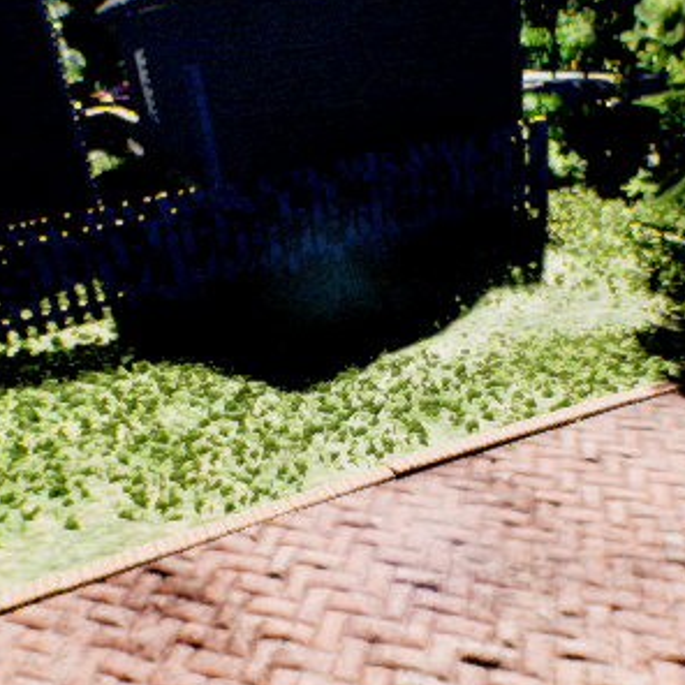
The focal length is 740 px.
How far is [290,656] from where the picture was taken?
4.07m

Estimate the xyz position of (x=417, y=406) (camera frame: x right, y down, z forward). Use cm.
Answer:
(73, 63, 700)

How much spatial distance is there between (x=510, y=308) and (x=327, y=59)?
17.7 feet

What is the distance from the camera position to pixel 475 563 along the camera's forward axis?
4704 mm

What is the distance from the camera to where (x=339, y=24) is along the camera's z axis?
1184 cm

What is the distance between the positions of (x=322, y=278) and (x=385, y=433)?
3.65 m

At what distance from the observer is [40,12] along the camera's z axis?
10126 mm

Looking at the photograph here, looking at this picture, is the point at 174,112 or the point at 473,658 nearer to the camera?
the point at 473,658

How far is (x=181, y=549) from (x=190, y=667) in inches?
42.8

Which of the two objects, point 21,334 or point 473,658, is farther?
point 21,334

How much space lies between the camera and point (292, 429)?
668cm

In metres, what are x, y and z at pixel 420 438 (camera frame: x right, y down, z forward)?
(0.68, 0.85, 6.33)

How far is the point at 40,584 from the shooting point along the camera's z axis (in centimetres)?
479

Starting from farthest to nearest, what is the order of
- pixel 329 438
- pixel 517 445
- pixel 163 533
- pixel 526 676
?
pixel 329 438, pixel 517 445, pixel 163 533, pixel 526 676

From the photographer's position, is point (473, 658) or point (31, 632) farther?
point (31, 632)

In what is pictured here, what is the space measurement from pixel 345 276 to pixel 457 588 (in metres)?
5.85

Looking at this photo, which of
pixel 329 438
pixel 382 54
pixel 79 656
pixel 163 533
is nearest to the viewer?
pixel 79 656

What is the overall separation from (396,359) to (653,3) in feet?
16.2

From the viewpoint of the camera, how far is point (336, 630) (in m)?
4.22

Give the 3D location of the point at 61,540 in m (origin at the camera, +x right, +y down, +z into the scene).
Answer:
(-2.02, 1.44, 5.30)

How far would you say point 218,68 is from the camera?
12.1 meters

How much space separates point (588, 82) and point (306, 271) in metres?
15.9

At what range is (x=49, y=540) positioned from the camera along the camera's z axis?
5.32 m
